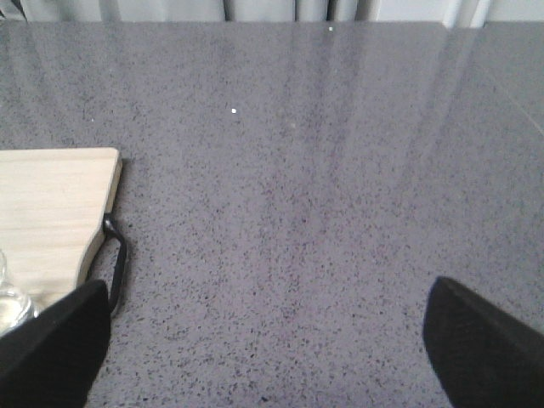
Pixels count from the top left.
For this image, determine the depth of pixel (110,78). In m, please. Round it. Depth: 0.52 meters.
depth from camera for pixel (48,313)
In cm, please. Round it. 9 centimeters or so.
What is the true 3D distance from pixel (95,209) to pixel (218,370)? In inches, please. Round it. Straight line: 6 inches.
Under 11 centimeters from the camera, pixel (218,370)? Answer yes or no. No
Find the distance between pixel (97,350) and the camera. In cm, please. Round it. I'd estimate 11 centimeters.
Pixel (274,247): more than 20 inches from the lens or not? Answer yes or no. No
